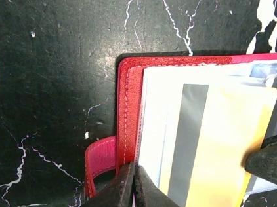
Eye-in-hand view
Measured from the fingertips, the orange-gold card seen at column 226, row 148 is 5.4 centimetres away.
